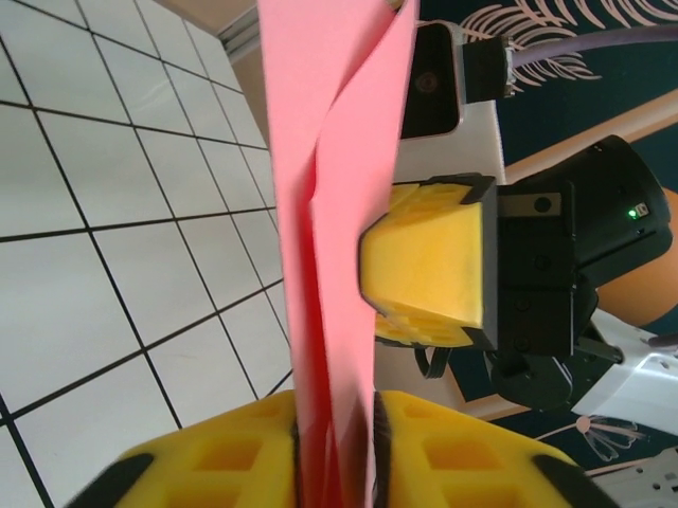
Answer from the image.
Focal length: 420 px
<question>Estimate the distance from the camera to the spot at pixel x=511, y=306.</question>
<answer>0.163 metres.</answer>
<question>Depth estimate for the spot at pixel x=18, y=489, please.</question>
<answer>0.214 metres.</answer>
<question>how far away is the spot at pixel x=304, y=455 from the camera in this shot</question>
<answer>0.071 metres.</answer>
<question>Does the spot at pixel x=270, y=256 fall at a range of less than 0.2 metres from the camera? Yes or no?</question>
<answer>No.</answer>
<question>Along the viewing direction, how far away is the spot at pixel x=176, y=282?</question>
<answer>0.376 metres.</answer>
